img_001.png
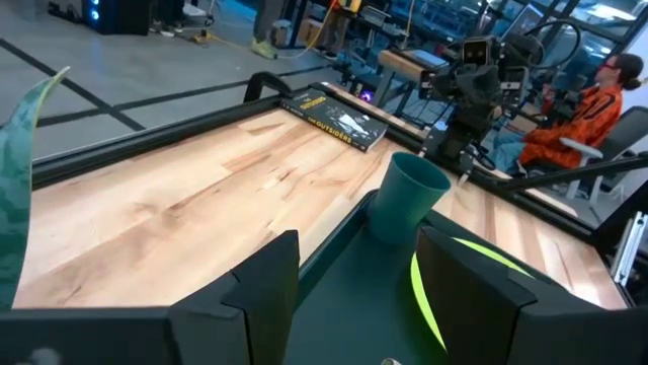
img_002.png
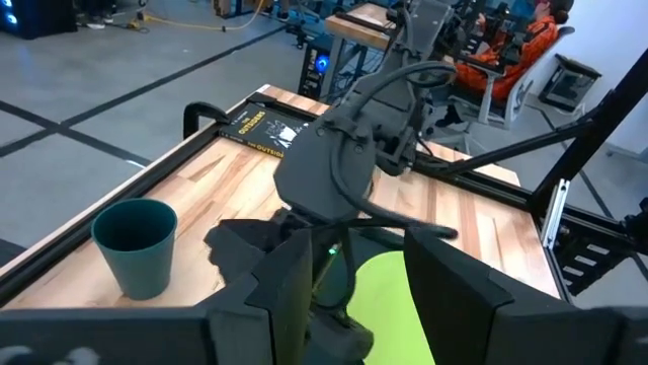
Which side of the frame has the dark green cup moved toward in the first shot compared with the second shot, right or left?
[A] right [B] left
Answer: [A]
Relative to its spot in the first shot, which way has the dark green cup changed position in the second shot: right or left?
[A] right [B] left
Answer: [B]
